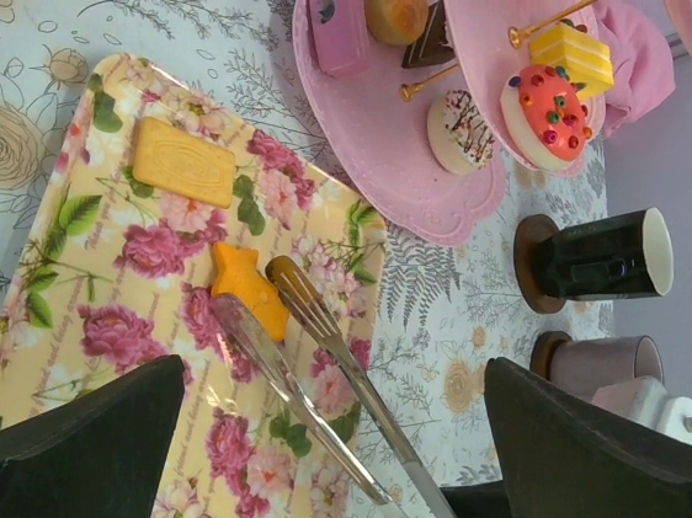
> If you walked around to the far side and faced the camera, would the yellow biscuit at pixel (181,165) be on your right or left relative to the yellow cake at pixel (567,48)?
Right
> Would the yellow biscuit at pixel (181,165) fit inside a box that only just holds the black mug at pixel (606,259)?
Yes
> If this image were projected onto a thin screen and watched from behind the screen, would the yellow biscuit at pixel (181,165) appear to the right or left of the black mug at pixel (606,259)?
Right
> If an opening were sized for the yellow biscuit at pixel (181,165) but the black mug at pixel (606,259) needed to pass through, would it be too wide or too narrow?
Too narrow
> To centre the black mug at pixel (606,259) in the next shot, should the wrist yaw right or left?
Right
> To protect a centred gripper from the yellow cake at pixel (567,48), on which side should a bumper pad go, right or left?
Right
